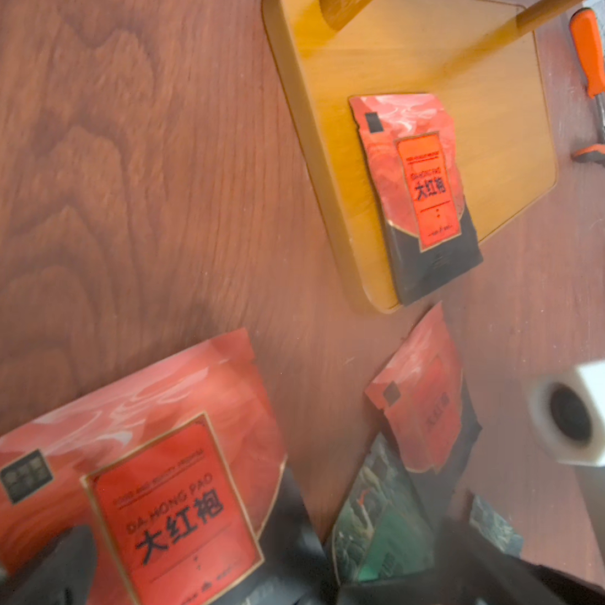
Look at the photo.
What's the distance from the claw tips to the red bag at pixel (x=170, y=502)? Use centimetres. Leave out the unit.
3.3
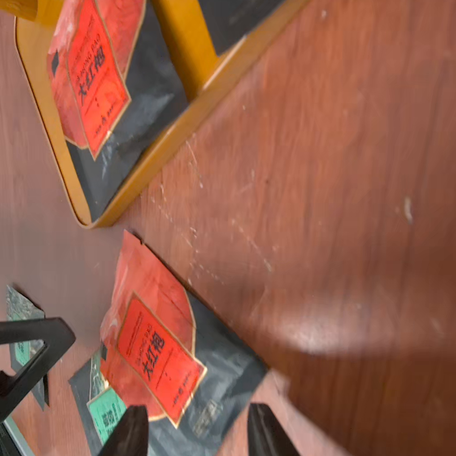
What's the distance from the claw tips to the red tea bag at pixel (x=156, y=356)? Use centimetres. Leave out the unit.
5.4
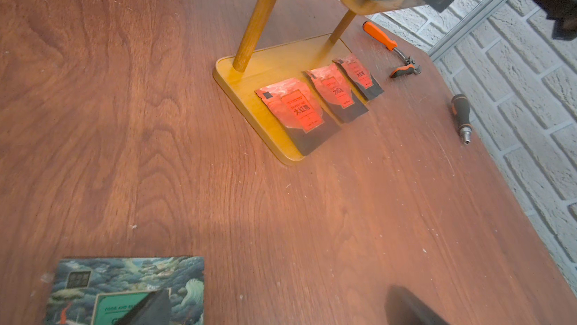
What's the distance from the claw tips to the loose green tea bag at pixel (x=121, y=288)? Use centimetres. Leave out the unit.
10.5
